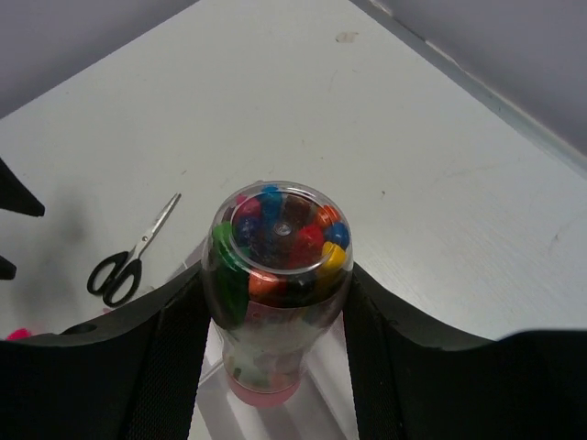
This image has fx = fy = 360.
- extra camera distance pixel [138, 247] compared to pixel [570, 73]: 91 mm.
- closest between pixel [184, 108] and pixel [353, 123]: Pixel [353, 123].
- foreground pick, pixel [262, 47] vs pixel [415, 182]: Pixel [415, 182].
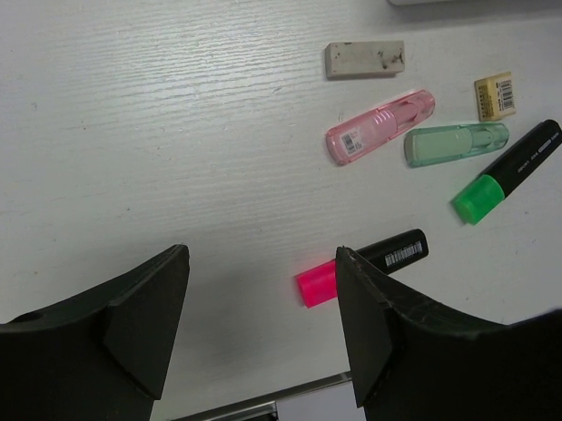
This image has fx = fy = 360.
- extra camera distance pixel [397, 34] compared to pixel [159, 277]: 143 mm.
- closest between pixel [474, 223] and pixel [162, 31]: Pixel [162, 31].
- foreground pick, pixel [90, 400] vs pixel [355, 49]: Pixel [90, 400].
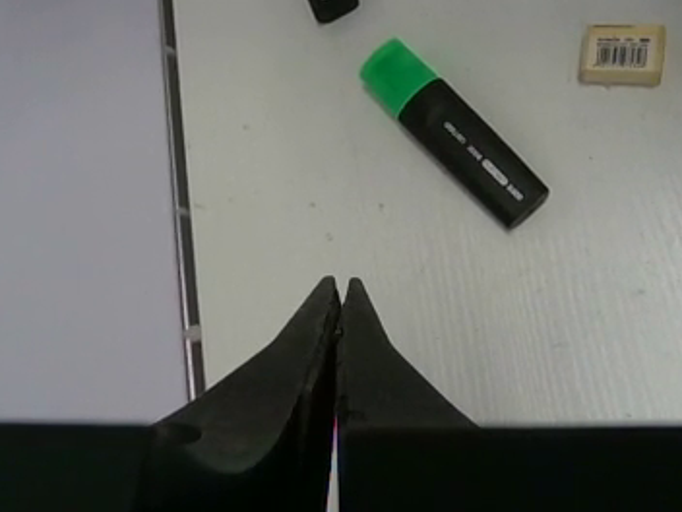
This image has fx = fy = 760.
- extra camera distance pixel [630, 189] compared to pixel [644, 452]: 272 mm.
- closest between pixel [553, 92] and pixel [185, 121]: Pixel [553, 92].
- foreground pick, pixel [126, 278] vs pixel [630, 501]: Pixel [630, 501].
